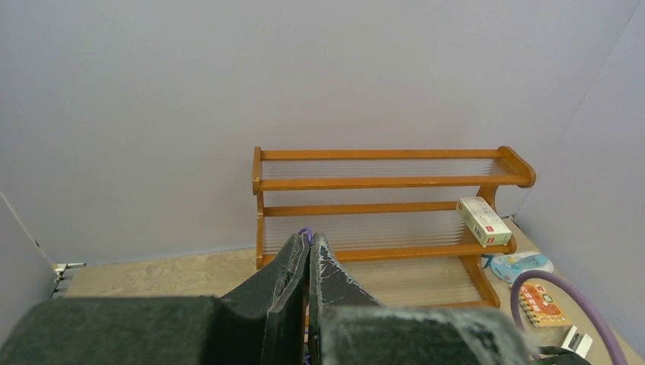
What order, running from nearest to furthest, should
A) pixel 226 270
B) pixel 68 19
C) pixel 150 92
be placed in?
pixel 68 19 → pixel 150 92 → pixel 226 270

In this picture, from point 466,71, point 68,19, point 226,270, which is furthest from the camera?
point 226,270

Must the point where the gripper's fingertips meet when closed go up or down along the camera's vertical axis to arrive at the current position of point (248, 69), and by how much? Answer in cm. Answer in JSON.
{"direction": "up", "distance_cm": 21.4}

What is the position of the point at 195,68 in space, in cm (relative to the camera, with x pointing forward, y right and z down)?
(51.4, -20.9, -18.6)

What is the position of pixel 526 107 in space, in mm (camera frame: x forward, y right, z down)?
(712, 438, -171)

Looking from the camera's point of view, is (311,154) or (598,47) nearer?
(311,154)

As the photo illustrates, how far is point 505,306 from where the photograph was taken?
709mm

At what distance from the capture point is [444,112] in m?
0.67

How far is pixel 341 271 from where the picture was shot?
0.317ft

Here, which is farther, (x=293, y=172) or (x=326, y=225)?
(x=326, y=225)

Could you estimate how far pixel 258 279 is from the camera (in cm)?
9.0

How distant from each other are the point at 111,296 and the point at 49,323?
2.548 ft

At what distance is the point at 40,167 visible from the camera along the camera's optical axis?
56.3 centimetres

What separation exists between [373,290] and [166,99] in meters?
0.55

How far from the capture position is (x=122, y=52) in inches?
18.93

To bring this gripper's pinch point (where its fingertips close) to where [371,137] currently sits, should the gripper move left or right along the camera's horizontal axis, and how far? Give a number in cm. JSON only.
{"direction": "right", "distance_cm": 9.8}

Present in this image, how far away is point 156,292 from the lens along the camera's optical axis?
26.35 inches

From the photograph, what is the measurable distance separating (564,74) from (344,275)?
810 mm

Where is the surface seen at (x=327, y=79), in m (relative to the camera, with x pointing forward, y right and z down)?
(0.570, 0.000, -0.185)

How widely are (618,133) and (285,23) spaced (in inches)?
28.16

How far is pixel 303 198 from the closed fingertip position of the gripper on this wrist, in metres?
0.56

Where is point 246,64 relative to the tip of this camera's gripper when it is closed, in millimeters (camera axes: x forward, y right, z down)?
(378, -122, -221)

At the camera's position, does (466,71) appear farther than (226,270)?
No

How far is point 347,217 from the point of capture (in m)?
0.75

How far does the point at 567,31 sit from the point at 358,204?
0.53 metres

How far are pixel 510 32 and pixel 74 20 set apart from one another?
0.70 metres

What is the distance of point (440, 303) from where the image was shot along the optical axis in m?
0.70
